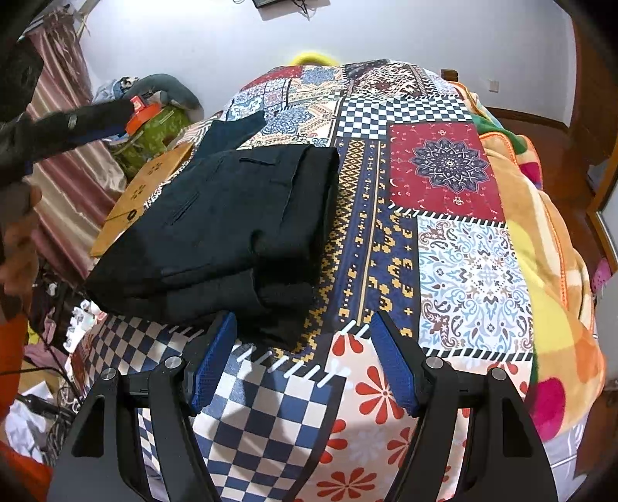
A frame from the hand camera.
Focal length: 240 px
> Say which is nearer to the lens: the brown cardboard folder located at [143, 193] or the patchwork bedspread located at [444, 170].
the patchwork bedspread
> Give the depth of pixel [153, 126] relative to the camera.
around 120.1 centimetres
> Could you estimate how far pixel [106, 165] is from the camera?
around 129.0 centimetres
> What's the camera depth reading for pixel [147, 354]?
around 14.3 centimetres
